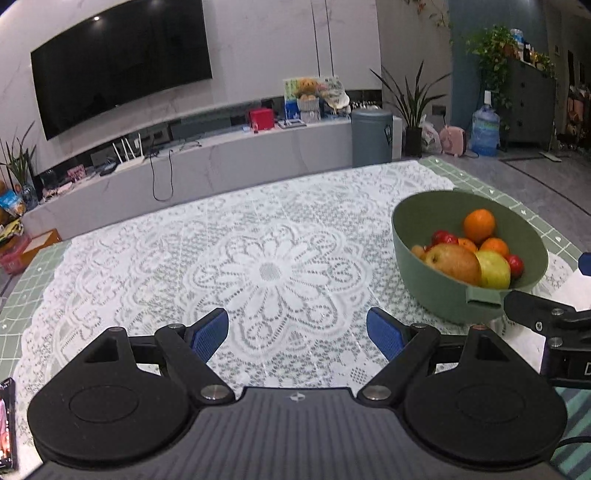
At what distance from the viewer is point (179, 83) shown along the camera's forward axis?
1.330m

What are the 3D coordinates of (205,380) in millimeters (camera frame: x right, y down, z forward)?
(-24, 36, 65)

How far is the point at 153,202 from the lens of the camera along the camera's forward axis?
151.7 cm

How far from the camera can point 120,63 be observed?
44.15 inches

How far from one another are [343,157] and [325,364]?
1649 mm

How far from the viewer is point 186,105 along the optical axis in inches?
58.72

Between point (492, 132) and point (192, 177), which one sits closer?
point (192, 177)

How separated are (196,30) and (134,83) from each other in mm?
491

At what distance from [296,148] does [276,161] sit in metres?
0.150

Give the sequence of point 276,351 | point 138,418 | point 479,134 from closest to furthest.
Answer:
point 138,418 < point 276,351 < point 479,134

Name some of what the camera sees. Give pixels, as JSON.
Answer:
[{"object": "lace tablecloth", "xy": [259, 266]}]

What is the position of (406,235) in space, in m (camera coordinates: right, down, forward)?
(0.142, -0.014, 0.335)

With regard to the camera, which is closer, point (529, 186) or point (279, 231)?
point (279, 231)

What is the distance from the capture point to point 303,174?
1.716 meters

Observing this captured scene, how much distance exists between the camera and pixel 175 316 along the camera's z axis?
314mm

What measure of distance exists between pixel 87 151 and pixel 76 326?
1.788 metres

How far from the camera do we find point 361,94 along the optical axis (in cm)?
176.8

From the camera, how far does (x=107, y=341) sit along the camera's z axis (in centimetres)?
7.8
